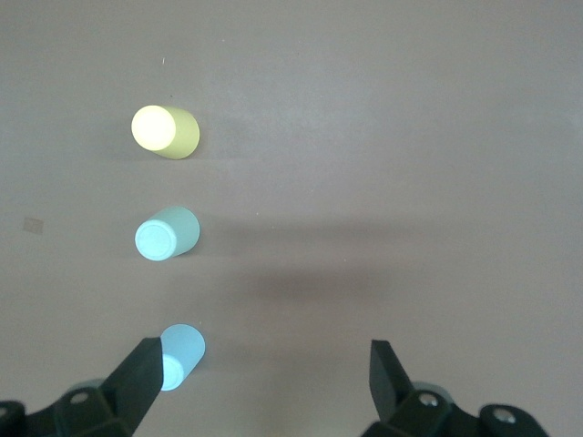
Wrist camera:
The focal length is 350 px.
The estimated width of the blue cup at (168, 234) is 0.062 m.
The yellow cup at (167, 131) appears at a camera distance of 0.445 m.
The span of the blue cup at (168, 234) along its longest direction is 0.098 m.
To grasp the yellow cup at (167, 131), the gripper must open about 0.065 m.
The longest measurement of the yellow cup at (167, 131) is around 0.096 m.
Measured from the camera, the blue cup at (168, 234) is 0.464 m away.
